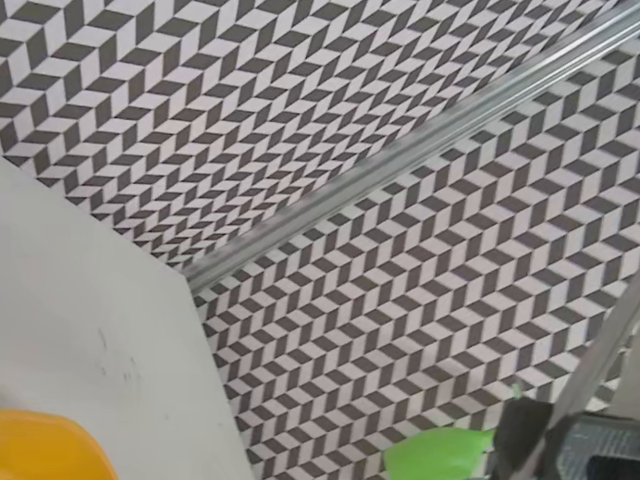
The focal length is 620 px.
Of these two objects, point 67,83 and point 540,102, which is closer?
point 67,83

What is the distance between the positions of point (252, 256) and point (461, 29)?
360mm

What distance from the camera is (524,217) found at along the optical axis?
2.918ft

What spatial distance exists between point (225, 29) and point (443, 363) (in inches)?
18.56

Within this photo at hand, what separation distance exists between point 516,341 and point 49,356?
1.888 ft

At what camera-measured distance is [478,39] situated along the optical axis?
2.800 feet

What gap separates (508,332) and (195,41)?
1.636ft

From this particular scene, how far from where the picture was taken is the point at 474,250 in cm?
89.4

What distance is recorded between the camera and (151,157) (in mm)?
727

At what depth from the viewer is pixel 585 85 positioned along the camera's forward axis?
912 mm

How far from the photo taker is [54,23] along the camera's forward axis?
20.64 inches

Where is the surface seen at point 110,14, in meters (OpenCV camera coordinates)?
(-0.176, -0.173, 0.549)

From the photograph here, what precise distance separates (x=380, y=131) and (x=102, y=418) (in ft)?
1.780

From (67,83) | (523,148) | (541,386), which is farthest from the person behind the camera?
(523,148)

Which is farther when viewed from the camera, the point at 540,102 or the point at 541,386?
the point at 540,102

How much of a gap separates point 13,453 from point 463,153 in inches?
28.26

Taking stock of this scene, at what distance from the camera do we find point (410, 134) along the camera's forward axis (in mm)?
959

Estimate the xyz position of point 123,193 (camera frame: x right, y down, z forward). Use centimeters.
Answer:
(-23.4, -5.3, 75.3)

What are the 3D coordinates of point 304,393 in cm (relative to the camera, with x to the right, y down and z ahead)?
(-1.9, 20.4, 88.8)

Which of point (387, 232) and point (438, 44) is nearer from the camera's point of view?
point (438, 44)

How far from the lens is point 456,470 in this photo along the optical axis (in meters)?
0.770

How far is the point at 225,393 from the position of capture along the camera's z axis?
0.913 m

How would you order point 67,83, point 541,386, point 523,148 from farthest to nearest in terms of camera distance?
point 523,148 → point 541,386 → point 67,83
